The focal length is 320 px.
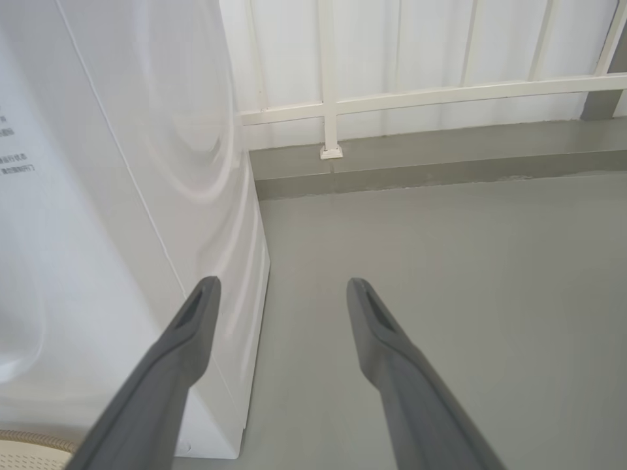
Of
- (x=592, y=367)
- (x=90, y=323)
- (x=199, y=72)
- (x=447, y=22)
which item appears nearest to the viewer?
(x=90, y=323)

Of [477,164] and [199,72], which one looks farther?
[477,164]

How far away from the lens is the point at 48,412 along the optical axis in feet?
1.087

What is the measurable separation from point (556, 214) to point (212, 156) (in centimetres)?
87.7

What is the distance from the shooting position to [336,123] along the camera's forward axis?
1.106 metres

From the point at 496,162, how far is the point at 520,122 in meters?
0.319

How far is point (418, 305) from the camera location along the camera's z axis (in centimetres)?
65.7

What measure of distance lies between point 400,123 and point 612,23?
0.591 meters

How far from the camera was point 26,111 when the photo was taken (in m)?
0.145

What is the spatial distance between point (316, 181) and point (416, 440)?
1000 mm

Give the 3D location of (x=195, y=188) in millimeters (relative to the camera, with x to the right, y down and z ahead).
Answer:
(-130, -52, 343)

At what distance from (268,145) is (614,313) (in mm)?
1049

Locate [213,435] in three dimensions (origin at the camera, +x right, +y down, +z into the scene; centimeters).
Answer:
(-12.0, 24.3, 35.9)

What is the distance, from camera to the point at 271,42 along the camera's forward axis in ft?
3.408

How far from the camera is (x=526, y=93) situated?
1.050 meters

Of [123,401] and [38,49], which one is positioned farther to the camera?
[38,49]

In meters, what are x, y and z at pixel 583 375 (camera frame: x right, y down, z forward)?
(0.415, 0.216, 0.516)

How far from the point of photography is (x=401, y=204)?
3.206 ft

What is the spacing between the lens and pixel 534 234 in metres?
0.820

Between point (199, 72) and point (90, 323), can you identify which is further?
point (199, 72)

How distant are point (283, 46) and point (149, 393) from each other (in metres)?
1.169

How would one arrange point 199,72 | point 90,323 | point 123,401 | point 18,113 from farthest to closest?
point 199,72 → point 90,323 → point 18,113 → point 123,401

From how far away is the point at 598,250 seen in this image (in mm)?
751
